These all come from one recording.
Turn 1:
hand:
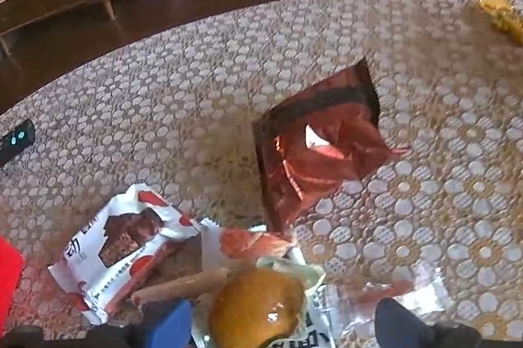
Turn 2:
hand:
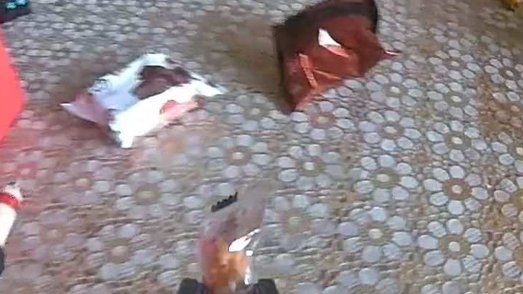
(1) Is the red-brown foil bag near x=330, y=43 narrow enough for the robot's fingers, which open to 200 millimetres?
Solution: Yes.
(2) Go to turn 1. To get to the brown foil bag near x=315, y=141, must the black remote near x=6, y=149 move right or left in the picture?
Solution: Right.
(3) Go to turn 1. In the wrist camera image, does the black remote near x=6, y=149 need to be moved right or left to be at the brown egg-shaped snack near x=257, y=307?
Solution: Right.
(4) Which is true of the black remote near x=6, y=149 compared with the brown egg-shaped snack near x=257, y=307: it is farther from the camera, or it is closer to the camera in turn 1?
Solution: Farther.
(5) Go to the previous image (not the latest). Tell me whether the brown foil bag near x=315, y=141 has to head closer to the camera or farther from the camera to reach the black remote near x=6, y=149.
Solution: Farther.
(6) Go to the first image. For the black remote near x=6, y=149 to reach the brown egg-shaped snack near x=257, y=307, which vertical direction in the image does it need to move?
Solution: Down.
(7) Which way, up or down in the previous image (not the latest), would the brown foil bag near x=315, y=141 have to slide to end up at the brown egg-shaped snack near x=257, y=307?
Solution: Down.
